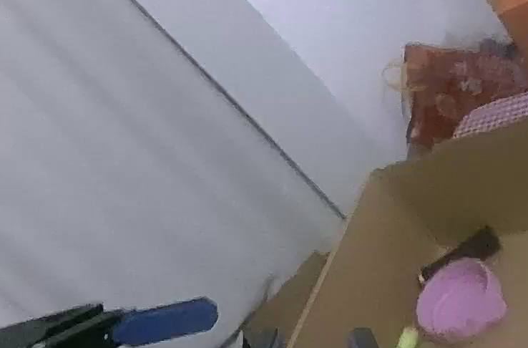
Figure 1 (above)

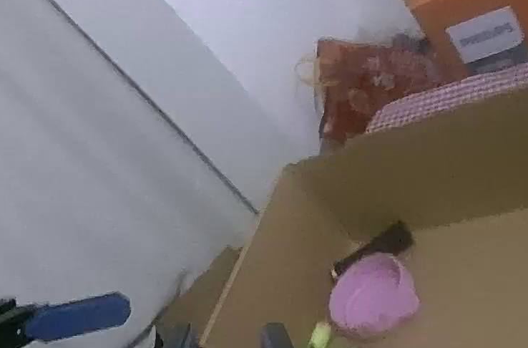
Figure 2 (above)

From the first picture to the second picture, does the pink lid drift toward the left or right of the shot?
left
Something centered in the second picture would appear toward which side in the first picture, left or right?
right
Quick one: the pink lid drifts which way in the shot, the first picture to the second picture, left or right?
left
